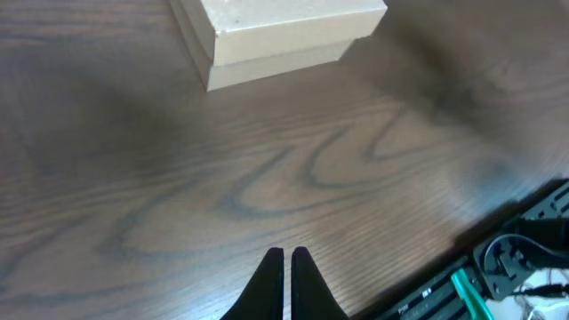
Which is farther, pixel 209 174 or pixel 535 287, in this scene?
pixel 535 287

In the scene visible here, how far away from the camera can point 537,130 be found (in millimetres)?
507

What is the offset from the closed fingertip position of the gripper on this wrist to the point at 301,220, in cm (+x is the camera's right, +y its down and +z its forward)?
(1.8, 3.4, 22.9)

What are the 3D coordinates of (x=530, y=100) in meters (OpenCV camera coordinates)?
(0.446, -0.110, 0.523)

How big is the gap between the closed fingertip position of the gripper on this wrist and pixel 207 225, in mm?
213

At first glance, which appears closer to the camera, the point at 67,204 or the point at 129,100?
the point at 67,204

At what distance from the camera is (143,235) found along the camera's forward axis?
0.270 m

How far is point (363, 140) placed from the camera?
0.381 m

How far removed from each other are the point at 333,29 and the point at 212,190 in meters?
0.214

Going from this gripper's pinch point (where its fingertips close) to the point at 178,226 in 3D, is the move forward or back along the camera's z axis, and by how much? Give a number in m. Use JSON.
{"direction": "forward", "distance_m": 0.187}

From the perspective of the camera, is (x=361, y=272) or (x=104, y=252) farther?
(x=361, y=272)

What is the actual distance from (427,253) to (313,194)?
169 millimetres

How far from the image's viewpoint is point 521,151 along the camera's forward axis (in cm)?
47.7

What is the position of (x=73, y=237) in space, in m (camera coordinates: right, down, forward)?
(-0.188, 0.068, 0.252)

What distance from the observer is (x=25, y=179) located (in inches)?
9.91

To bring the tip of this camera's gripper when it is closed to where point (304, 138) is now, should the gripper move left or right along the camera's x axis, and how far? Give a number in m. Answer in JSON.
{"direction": "right", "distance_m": 0.022}

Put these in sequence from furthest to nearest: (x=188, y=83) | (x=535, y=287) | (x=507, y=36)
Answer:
(x=507, y=36)
(x=535, y=287)
(x=188, y=83)

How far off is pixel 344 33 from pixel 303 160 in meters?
0.151

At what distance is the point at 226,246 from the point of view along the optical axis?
29.1cm

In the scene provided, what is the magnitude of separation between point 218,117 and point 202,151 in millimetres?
44

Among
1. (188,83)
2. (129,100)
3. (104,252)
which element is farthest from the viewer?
(188,83)

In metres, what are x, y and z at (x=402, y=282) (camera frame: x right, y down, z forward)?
(0.138, 0.145, 0.343)

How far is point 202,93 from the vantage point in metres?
0.327

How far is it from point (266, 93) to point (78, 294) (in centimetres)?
27.1

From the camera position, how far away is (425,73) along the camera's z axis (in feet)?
1.490

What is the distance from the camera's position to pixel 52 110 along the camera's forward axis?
0.894 feet

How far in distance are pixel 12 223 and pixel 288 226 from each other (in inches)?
9.67
